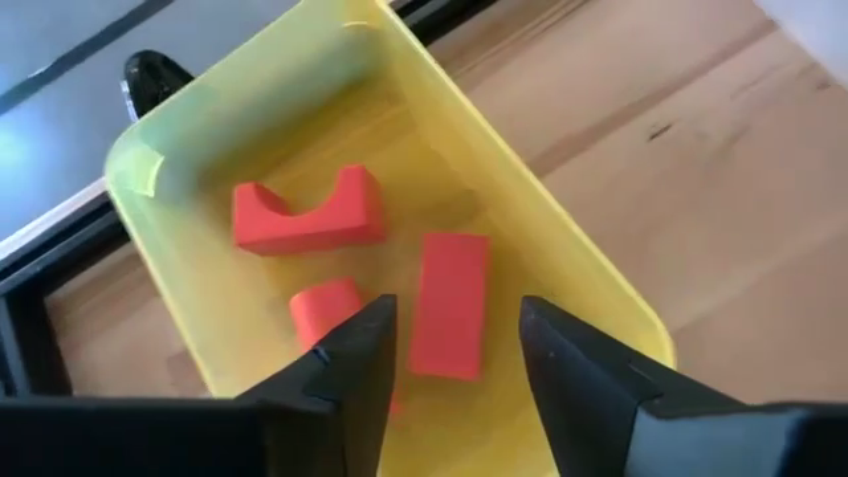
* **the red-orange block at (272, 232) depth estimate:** 19cm
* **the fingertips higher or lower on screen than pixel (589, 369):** higher
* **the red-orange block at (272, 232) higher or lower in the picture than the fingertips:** higher
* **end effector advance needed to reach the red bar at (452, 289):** 7cm
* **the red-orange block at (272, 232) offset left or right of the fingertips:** 8cm to the left
